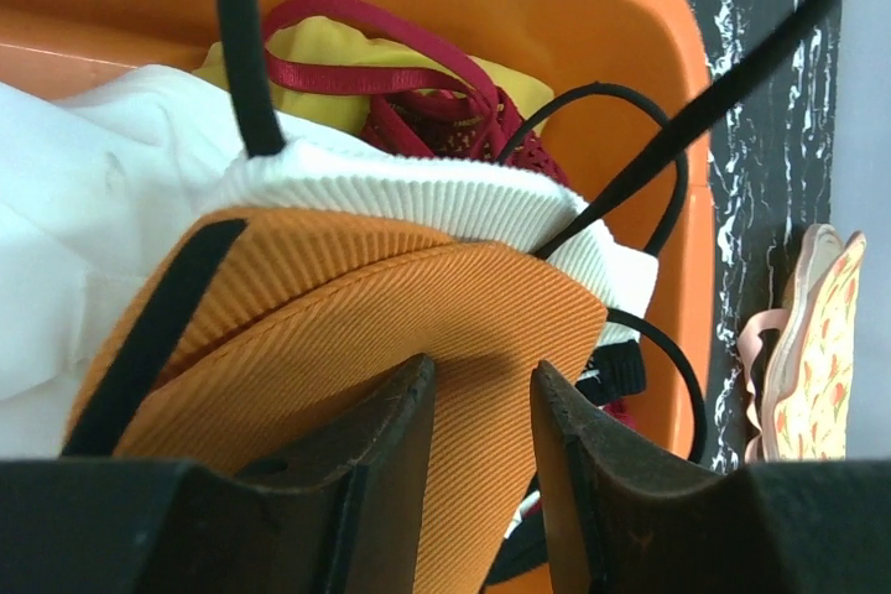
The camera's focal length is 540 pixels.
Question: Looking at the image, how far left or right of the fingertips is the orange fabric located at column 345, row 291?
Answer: Left: 2.5 centimetres.

